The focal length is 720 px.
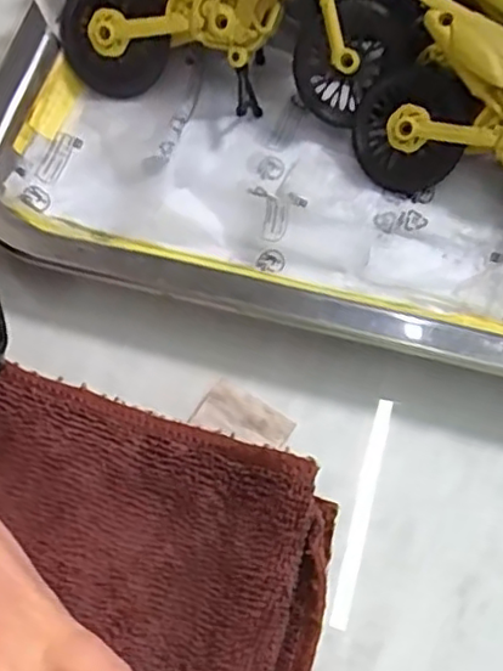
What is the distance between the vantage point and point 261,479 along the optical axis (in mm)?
197

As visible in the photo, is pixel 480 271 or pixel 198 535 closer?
pixel 198 535

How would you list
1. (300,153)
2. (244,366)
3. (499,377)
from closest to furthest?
(499,377) → (244,366) → (300,153)

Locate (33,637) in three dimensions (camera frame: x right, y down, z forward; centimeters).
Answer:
(-5.6, 7.8, 17.9)

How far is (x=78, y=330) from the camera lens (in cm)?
25.0

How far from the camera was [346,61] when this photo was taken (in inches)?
9.85

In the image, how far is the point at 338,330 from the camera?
220 millimetres

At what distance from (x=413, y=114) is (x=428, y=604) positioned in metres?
0.16

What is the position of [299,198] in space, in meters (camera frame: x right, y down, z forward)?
(0.017, -0.046, 0.257)

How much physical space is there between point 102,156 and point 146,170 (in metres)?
0.02

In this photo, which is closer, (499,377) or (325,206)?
(499,377)

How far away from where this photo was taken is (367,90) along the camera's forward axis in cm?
26.6

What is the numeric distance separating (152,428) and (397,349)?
79 mm

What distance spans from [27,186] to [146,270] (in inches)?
2.37

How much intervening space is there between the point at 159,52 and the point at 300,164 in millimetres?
65

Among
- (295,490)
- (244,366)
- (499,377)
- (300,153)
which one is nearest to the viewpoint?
(295,490)

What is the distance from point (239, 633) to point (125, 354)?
10.3 centimetres

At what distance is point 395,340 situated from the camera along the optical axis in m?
0.22

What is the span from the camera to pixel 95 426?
22.1 centimetres

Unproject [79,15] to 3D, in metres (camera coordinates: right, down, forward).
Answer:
(-0.061, -0.113, 0.281)

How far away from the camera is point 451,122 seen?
0.24 meters

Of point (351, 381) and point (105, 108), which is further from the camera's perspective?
point (105, 108)

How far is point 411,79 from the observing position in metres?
0.26
